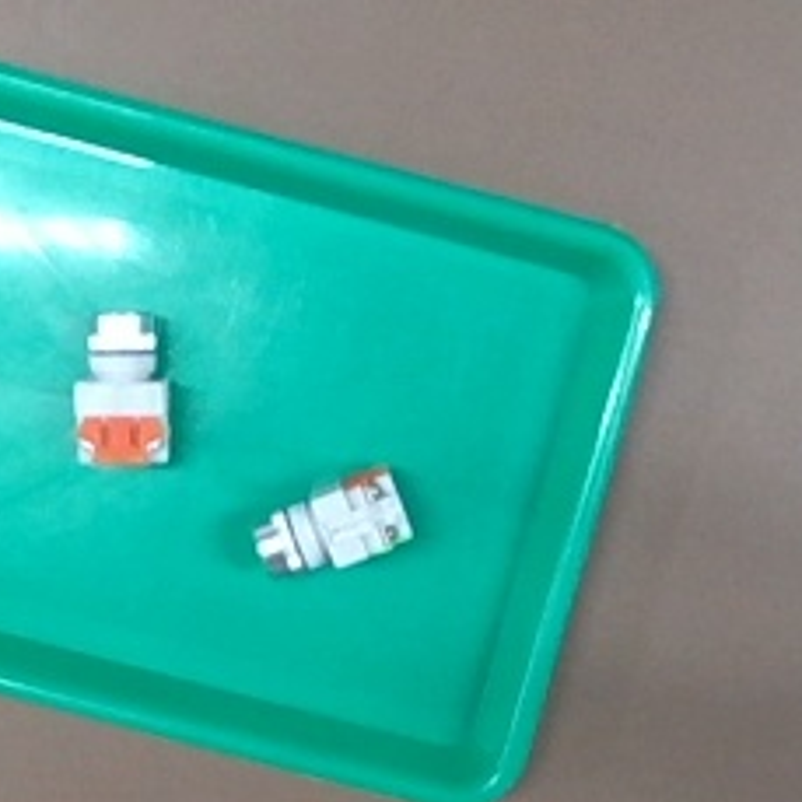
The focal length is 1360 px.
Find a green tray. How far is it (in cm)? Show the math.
Position in the image: (362, 316)
Opposite edges: (120, 720), (273, 141)
Size in the image = sqrt((273 - 120)**2 + (720 - 141)**2) = 599 px
Physical size ~ 24.9 cm
Depth = focal length * physical size / size in the image = 1360 * 24.9 / 599 = 56.5 cm
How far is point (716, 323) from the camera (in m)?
0.58
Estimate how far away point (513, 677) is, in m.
0.57
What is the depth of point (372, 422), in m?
0.58
